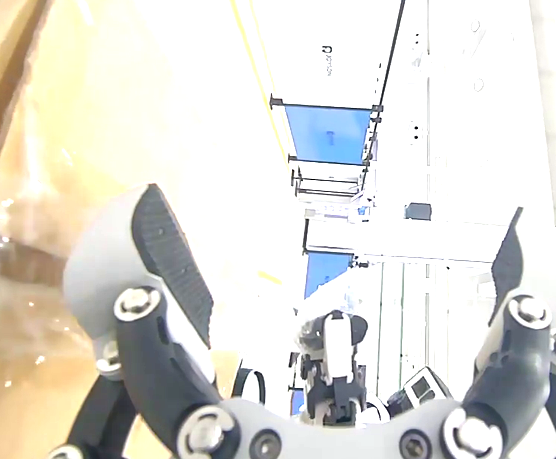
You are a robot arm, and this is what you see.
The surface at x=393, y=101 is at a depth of twenty-one feet.
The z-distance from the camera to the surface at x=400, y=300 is twenty-four feet.
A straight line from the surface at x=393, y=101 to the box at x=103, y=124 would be twenty-three feet long.
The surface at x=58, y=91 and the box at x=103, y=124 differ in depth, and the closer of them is the surface at x=58, y=91.
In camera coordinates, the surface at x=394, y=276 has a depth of twenty-five feet.
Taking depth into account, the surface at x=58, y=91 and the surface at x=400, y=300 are twenty-six feet apart.
